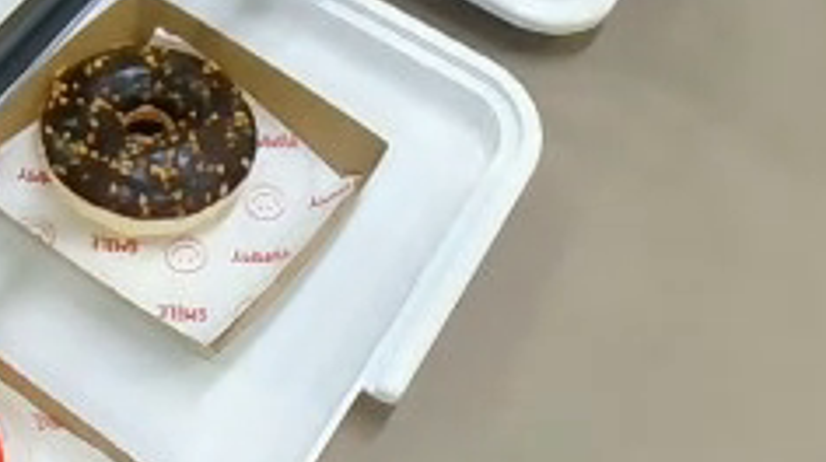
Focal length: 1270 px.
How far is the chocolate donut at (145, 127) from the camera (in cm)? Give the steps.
True size ≈ 9.1 cm
Edge pixels: (43, 140), (257, 140)
Size in the image = 257 - 43 = 214 px
Distance from the camera = focal length × true size / size in the image = 1270 × 9.1 / 214 = 54.0 cm
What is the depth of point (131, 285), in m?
0.521
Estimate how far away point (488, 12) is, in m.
0.645
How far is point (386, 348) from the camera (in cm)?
51.1
